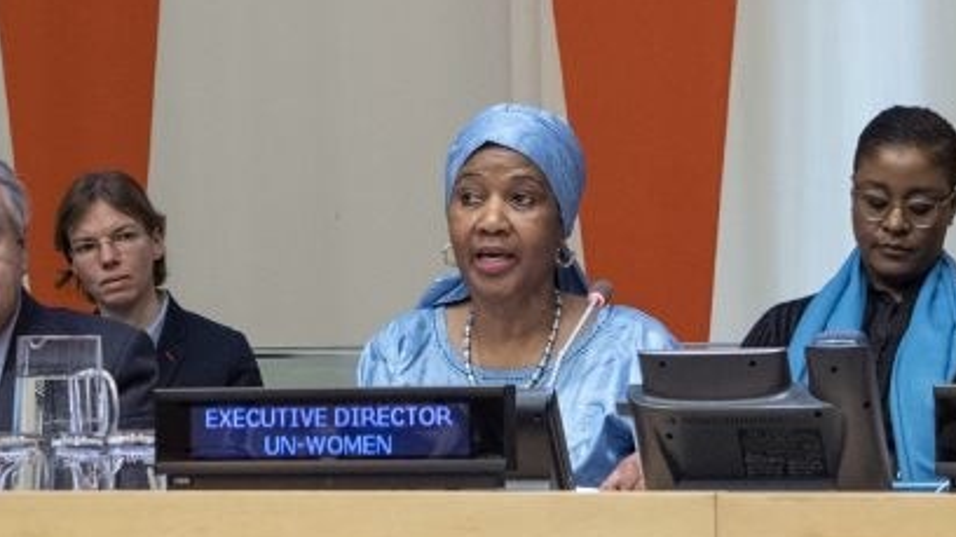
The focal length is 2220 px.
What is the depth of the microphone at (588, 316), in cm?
284.2
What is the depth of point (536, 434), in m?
2.03
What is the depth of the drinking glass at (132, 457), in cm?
229.5
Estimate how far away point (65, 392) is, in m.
2.25
